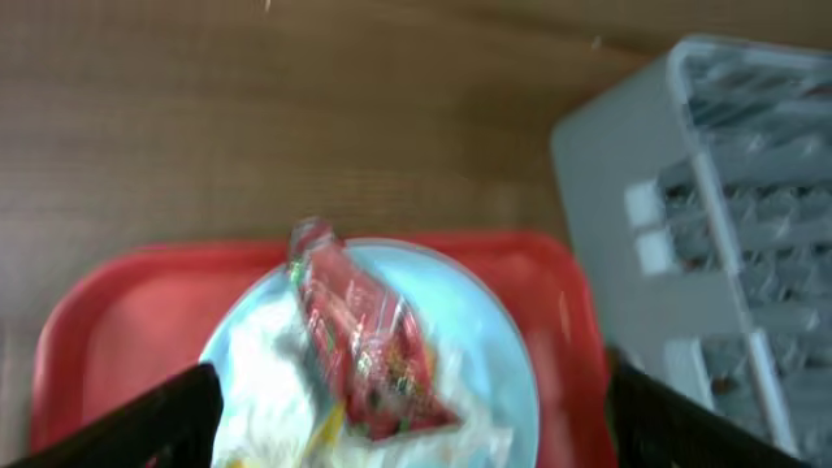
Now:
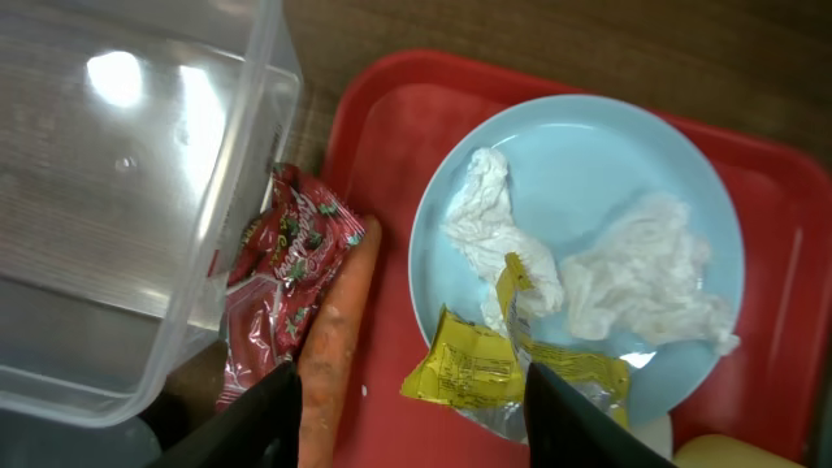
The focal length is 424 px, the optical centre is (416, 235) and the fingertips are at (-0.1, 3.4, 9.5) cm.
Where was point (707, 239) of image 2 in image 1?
[480, 323]
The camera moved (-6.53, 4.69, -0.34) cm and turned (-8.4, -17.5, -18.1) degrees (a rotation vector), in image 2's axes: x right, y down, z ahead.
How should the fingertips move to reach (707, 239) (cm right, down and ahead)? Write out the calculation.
Match in image 1: (480, 323)
Lens distortion: small
Corrected for the turn = (480, 323) rotated by (8.4, 17.5, 18.1) degrees = (594, 303)
Parallax in x = 594 - 707 = -113 px
Pixels from centre = 594 - 416 = 178 px
Depth = (focal length * move right - pixels from centre * move ahead) / parallax = (424 * (-6.53) - 178 * (-0.34)) / (-113) = (-2768.72 - (-60.52)) / (-113) = -2708.2 / (-113) = 24.0 cm
Right of the camera ≈ 16.7 cm
Down from the camera ≈ 0.3 cm
From the fingertips = (right, down, depth) - fingertips = (16.7, 0.3, 24.0) - (-0.1, 3.4, 9.5) = (16.8, -3.1, 14.5) cm
Between the fingers? no
